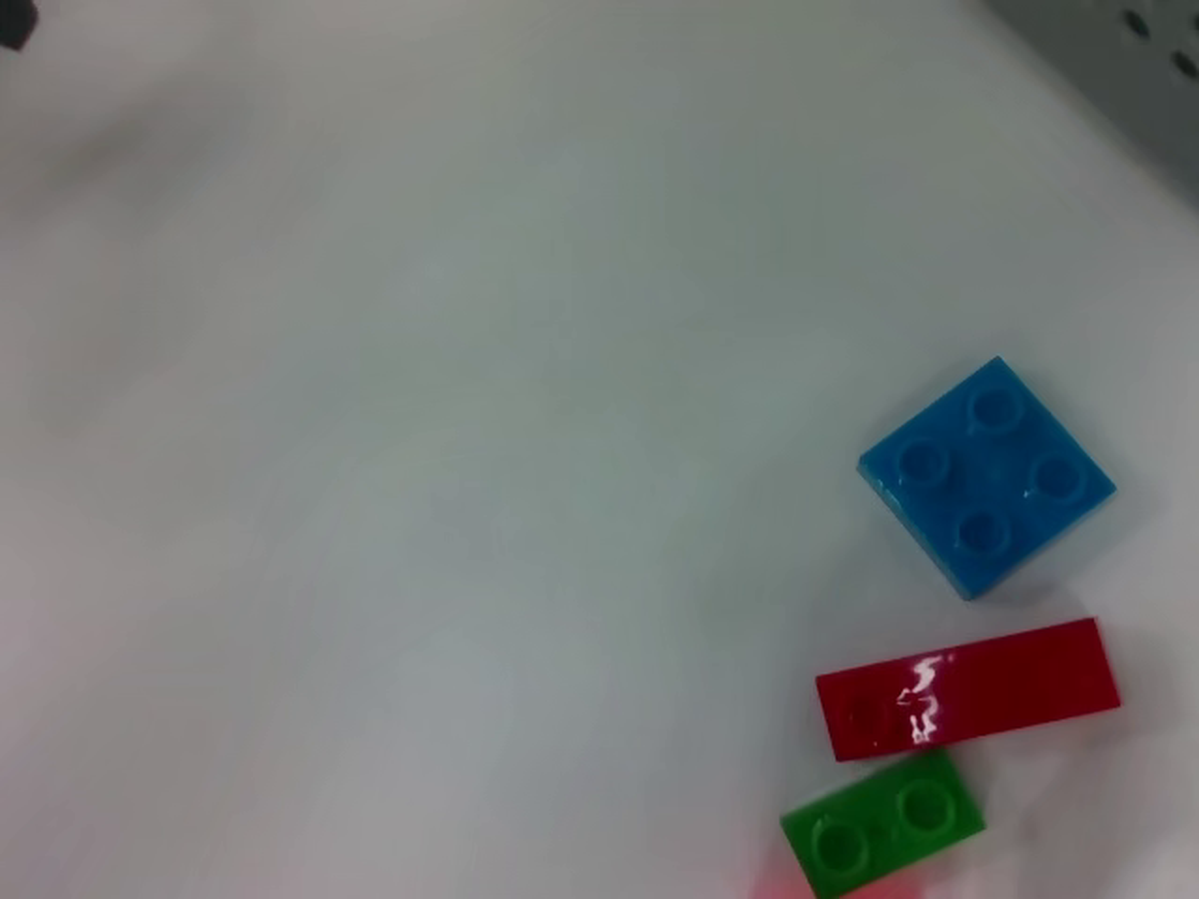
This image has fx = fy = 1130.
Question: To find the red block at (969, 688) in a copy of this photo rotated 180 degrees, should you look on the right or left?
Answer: left

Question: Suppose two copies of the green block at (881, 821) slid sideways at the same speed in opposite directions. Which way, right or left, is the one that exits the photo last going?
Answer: left

